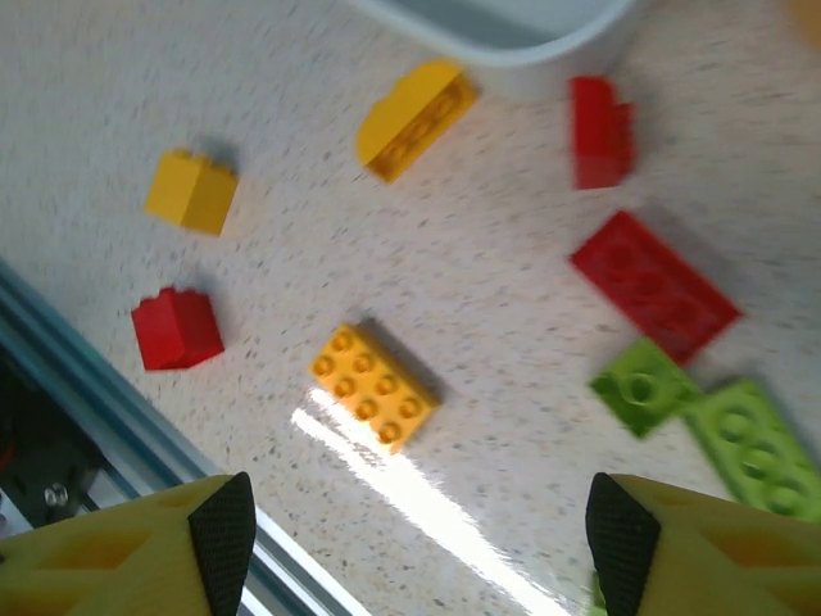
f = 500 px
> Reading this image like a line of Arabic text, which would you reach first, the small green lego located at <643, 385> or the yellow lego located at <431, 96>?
the small green lego
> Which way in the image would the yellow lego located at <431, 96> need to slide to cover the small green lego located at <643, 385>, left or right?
right
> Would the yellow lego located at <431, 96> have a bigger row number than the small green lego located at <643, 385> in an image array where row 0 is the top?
no
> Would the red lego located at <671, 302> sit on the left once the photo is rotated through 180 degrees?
yes
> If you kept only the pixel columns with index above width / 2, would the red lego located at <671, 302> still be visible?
yes
